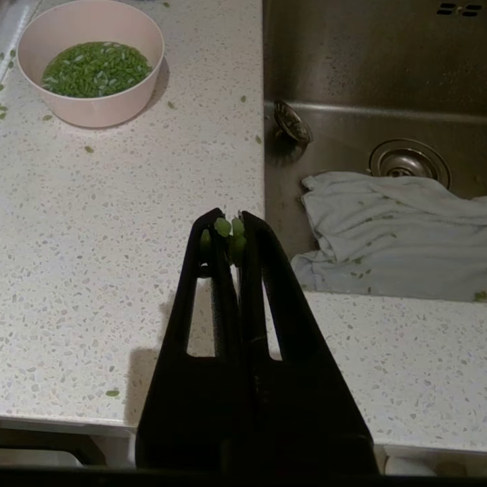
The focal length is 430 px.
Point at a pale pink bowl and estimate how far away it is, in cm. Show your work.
Position in the image: (84, 21)
Edges: (20, 37), (155, 82)
Size in the image = √((155 - 20)² + (82 - 37)²) = 142 px
True size ≈ 12.4 cm
Depth = focal length · true size / size in the image = 430 · 12.4 / 142 = 37.5 cm
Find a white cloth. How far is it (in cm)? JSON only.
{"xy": [415, 242], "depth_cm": 57.2}
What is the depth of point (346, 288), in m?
0.542
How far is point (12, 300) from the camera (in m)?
0.321
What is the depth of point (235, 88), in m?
0.397
